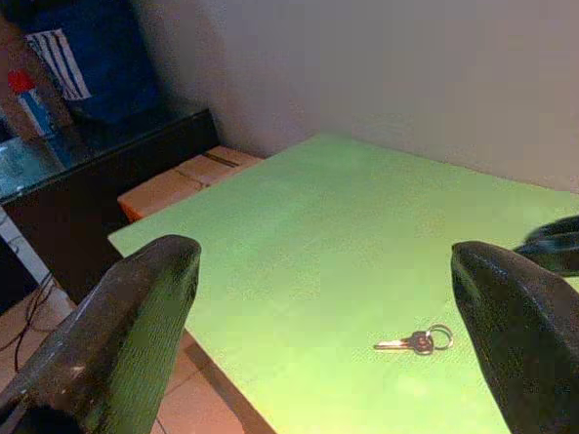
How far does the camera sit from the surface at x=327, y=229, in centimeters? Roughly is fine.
52 cm
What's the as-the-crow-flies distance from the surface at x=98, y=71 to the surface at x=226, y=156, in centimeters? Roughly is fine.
40 cm
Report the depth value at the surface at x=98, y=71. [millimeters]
1022 mm
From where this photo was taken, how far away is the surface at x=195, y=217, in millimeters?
598 mm
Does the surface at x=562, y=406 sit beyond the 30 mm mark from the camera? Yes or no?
yes
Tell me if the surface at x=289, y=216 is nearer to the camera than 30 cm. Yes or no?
no
